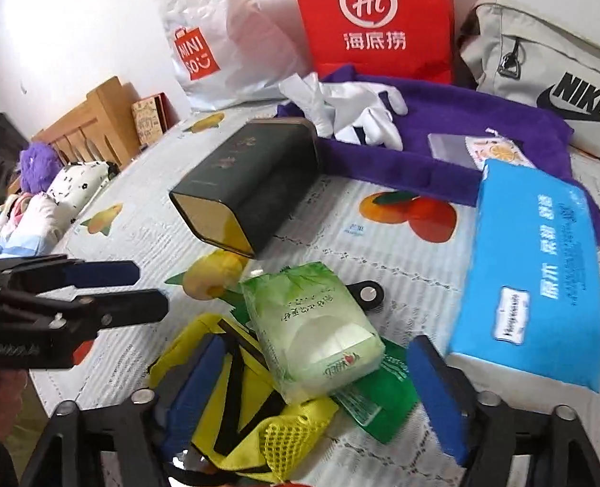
1. How much deeper does pixel <393, 107> sit in the image than pixel <306, 315>?
1. 11.7 cm
2. 19.6 cm
2. 19.6 cm
2. Estimate the camera's range to pixel <375, 298>.
1. 30.2 cm
2. 11.1 cm
3. 18.3 cm
3. 18.3 cm
3. Camera distance of pixel <138, 250>?
1. 7.2 cm
2. 14.3 cm
3. 55.6 cm
4. 28.2 cm
4. 28.2 cm
